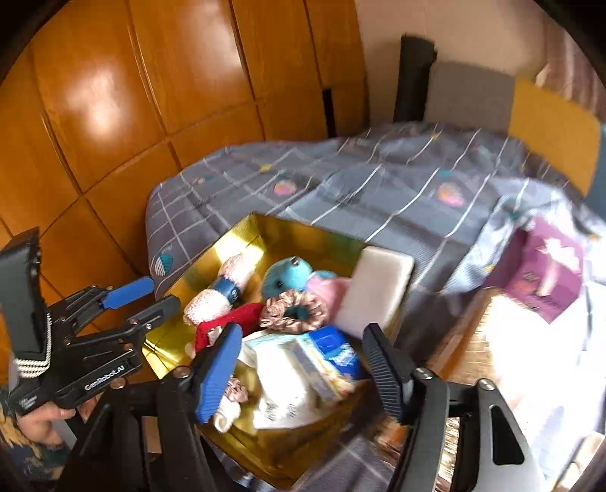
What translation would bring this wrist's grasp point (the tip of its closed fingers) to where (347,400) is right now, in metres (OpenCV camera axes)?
(0.038, 0.081, 0.043)

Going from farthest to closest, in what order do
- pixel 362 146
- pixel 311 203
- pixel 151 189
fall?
pixel 151 189, pixel 362 146, pixel 311 203

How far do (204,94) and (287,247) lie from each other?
745 millimetres

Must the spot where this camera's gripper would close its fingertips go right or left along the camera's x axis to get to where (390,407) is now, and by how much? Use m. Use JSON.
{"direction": "right", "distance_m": 0.032}

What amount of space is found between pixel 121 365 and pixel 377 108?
5.122 feet

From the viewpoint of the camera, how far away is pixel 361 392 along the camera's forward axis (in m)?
0.180

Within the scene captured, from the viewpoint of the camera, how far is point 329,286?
0.266 metres

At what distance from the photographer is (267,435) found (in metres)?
0.190

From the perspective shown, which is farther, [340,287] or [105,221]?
[105,221]

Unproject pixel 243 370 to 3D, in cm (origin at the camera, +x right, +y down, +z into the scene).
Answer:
(-5.9, 10.9, 21.7)

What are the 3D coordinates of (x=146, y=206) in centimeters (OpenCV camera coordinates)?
(-59.1, -22.3, 72.7)

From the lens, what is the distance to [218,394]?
0.077 meters

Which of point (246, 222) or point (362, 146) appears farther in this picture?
point (362, 146)

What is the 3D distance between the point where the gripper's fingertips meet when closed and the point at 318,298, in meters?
0.128

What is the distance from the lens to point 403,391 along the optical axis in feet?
0.210

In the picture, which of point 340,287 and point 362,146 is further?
point 362,146

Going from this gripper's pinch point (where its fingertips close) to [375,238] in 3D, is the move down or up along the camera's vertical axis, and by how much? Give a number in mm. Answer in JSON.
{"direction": "up", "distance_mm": 78}

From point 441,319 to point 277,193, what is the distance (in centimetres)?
41.6

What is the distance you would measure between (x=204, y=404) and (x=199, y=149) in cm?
93.0

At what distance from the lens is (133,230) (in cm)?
72.9

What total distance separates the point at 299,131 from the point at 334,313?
1.027 meters

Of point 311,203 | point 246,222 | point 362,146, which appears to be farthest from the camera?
point 362,146

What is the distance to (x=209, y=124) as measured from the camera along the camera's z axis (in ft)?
2.401

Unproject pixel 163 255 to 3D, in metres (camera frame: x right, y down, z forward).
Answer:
(-0.290, -0.018, 0.429)

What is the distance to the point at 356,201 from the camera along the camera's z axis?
430 mm

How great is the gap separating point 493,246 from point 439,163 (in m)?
0.279

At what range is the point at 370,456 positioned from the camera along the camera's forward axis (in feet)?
0.524
